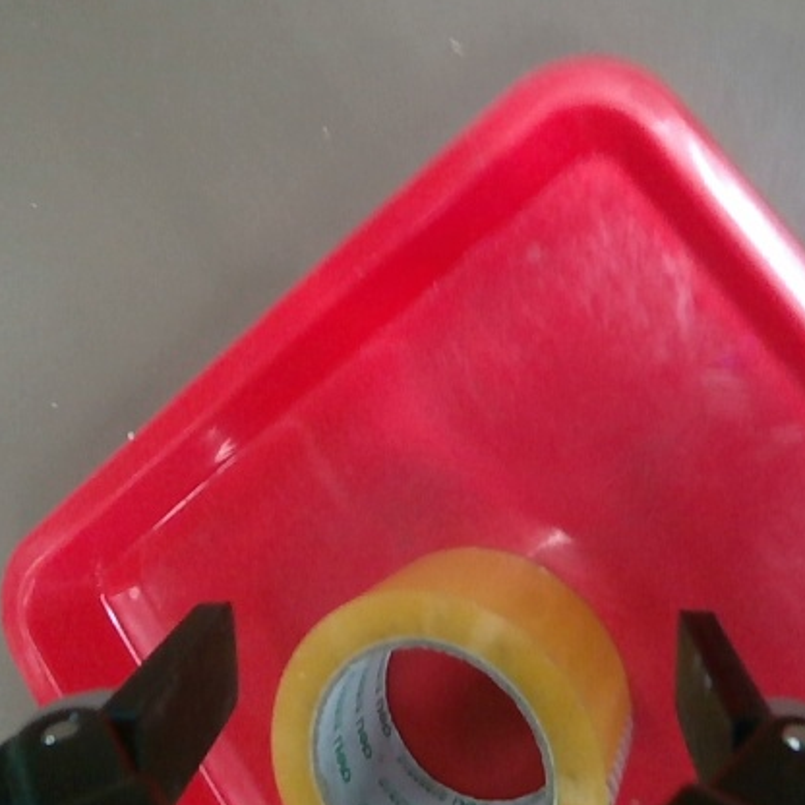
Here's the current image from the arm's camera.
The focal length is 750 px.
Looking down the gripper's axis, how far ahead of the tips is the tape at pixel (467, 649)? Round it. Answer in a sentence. The tape at pixel (467, 649) is 4 cm ahead.
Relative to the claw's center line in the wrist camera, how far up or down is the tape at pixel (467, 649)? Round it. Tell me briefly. 3 cm down.
